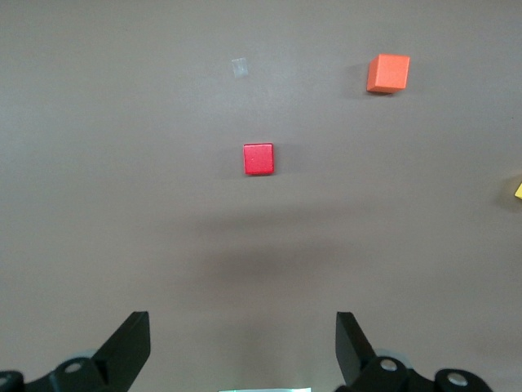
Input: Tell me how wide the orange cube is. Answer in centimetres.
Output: 6 centimeters
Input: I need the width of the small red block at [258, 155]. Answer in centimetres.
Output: 5 centimeters
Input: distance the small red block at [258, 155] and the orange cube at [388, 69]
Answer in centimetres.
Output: 25 centimeters
